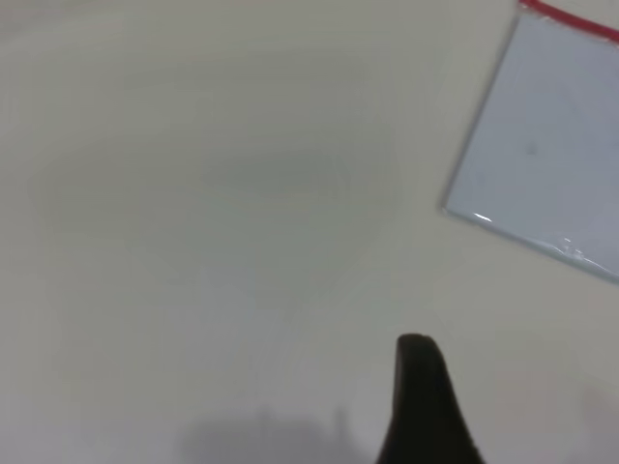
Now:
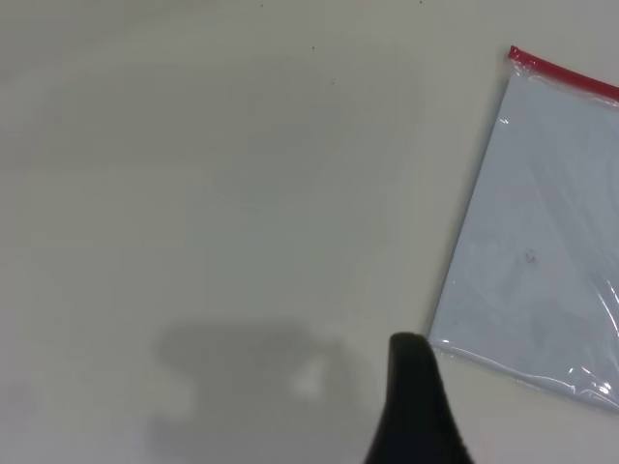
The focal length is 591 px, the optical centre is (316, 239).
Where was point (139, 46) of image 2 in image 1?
out of view
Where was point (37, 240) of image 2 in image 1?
[137, 113]
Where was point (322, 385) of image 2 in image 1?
[355, 236]
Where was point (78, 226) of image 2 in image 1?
[170, 106]
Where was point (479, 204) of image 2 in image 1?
[492, 110]
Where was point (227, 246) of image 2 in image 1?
[285, 129]
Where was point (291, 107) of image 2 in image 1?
[342, 29]
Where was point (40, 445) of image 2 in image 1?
[129, 261]
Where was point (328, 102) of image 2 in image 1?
[372, 27]
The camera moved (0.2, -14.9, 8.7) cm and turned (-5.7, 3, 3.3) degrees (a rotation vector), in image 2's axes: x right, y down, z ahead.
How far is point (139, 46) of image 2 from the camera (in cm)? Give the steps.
In image 1: out of view, so can't triangulate
Depth ~ 44.0 cm
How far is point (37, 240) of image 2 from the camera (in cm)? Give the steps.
In image 1: (137, 113)
Lens distortion: small
Corrected for the turn = (137, 113) rotated by (5.7, -3, -3.3) degrees = (88, 59)
Disparity in y = 59 - 240 = -181 px
Pixels from centre = 59 - 239 = -180 px
Depth = (focal length * move down - pixels from centre * move ahead) / disparity = (591 * (-14.9) - (-180) * 8.7) / (-181) = (-8805.9 - (-1566)) / (-181) = -7239.9 / (-181) = 40.0 cm
